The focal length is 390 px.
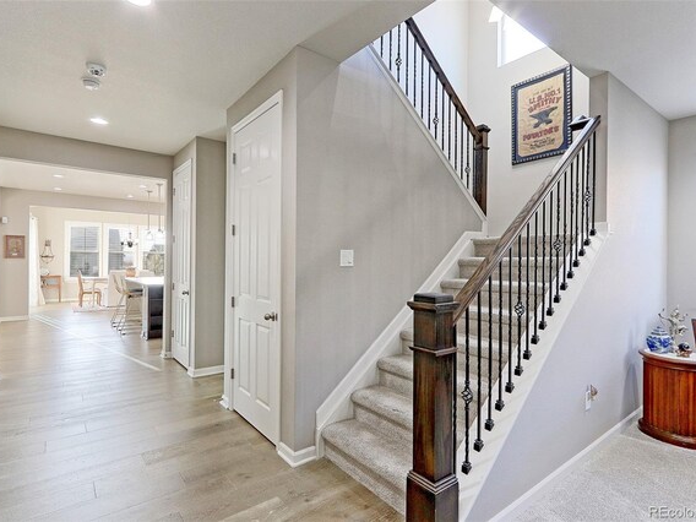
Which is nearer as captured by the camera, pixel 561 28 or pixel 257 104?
pixel 561 28

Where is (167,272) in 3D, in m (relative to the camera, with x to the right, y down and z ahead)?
(-2.38, 0.15, 5.07)

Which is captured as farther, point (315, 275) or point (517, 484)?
point (315, 275)

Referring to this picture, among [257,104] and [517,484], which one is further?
[257,104]

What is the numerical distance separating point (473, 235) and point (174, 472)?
312 centimetres

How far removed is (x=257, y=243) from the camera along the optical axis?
117 inches

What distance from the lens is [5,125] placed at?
3.90 meters

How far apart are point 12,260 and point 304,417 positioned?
28.5 ft

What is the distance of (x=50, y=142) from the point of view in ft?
13.8

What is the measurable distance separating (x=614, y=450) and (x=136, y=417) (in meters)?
3.62

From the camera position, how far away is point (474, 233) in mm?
3845

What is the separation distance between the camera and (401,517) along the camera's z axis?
2.00 metres

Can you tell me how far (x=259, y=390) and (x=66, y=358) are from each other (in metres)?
3.52

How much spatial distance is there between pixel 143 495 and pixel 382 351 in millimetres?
1734

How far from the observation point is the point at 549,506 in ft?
7.04

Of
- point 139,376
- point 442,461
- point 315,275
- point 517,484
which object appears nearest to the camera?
point 442,461

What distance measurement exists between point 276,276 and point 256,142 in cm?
109

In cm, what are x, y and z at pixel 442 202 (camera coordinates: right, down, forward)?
(84, -52, 351)

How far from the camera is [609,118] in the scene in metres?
2.84

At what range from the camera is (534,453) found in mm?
2201

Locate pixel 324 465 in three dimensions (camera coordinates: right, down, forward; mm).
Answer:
(-156, 1311, 2504)

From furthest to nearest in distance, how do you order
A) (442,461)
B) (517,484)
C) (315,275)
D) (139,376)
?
(139,376) > (315,275) > (517,484) > (442,461)

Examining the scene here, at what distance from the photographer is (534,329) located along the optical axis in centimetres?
230
